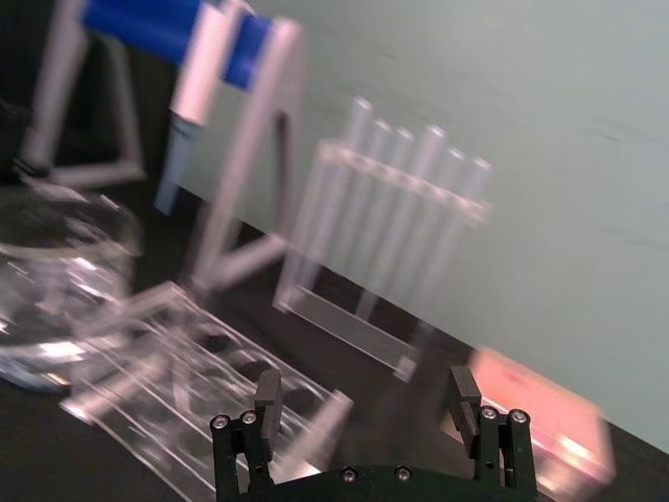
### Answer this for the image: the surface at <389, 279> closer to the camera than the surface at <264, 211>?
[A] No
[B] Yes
B

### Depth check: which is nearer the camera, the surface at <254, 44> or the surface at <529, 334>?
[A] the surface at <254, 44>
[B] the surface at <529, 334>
A

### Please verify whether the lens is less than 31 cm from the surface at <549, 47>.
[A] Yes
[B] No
B

